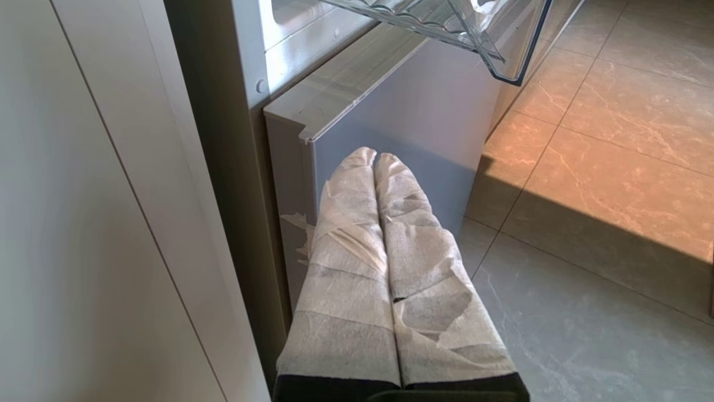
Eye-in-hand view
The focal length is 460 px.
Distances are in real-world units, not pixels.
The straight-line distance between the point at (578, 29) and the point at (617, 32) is 0.17 m.
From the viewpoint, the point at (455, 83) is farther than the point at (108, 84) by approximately 0.35 m.
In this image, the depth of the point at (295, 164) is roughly 0.37 m.
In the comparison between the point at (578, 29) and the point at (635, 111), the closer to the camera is the point at (635, 111).
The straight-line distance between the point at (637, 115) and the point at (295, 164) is 1.71 m.
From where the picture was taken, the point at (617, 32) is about 2.11 m away.
